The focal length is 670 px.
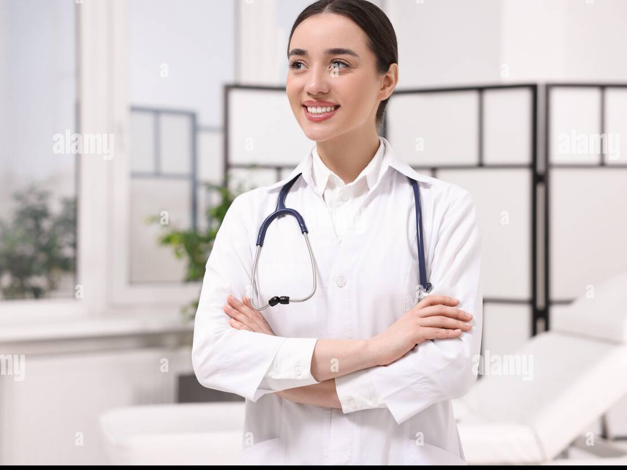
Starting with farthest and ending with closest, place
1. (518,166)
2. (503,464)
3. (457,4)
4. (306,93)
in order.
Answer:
(457,4), (518,166), (503,464), (306,93)

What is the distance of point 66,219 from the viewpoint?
3.51m

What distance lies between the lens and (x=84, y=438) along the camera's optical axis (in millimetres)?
3257

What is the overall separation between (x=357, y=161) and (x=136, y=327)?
7.96 ft

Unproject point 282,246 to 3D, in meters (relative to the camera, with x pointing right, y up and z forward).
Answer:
(-0.05, -0.02, 1.18)

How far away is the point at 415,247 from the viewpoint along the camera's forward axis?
1.17m

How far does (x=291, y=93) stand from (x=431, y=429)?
627 mm

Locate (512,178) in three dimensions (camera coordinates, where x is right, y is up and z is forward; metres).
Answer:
(0.95, 0.27, 3.18)

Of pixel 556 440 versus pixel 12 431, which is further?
pixel 12 431

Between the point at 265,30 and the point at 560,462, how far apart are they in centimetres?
286

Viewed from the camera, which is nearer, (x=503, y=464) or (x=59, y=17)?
(x=503, y=464)

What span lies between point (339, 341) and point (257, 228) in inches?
10.4

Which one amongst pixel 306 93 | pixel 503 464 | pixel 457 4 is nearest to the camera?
pixel 306 93

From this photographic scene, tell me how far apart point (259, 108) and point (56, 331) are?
57.5 inches

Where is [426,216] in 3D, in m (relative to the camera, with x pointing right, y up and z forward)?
(0.20, 0.03, 1.18)

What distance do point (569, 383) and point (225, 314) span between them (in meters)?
1.44

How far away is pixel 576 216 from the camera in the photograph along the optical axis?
10.3 ft

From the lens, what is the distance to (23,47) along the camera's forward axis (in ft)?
11.0

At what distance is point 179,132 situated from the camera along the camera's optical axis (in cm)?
372

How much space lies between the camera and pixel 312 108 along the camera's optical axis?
44.3 inches

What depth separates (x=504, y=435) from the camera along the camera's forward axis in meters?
2.00

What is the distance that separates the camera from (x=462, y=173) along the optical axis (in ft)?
10.9

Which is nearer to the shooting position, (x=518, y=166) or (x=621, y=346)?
(x=621, y=346)
